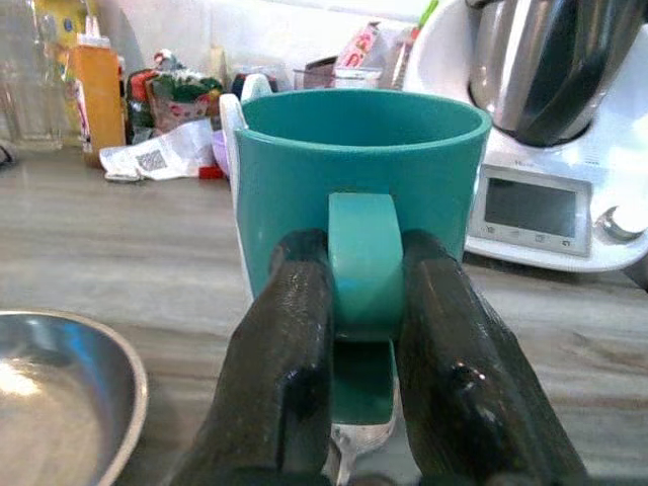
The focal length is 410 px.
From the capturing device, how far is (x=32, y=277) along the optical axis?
0.307 m

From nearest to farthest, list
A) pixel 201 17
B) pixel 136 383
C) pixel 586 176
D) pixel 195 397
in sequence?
pixel 136 383 < pixel 195 397 < pixel 586 176 < pixel 201 17

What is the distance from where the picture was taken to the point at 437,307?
66 millimetres

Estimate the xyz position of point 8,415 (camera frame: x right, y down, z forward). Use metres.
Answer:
(-0.148, 0.085, 0.192)

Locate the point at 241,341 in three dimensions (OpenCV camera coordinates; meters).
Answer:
(-0.013, 0.016, 0.063)

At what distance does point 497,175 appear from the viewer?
44.3 centimetres

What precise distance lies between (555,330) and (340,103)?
0.281 meters

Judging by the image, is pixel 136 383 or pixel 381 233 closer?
pixel 381 233

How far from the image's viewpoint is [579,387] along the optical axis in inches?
10.75

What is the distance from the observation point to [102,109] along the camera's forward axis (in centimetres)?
53.8

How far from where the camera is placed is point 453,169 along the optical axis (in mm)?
104

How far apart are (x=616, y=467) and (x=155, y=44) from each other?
0.789 meters

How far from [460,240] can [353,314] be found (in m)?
0.064

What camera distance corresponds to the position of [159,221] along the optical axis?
1.419ft

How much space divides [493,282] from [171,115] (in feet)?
1.547

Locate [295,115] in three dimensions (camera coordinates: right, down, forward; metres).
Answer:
(-0.012, -0.047, 0.162)

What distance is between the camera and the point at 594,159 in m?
0.442

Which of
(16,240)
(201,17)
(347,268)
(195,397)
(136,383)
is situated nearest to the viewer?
(347,268)

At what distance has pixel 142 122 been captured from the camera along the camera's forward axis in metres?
0.596

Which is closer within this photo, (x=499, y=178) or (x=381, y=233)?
(x=381, y=233)

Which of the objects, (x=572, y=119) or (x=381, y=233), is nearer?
(x=381, y=233)

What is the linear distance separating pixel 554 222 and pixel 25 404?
45.1cm

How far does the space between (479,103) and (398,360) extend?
1.595ft
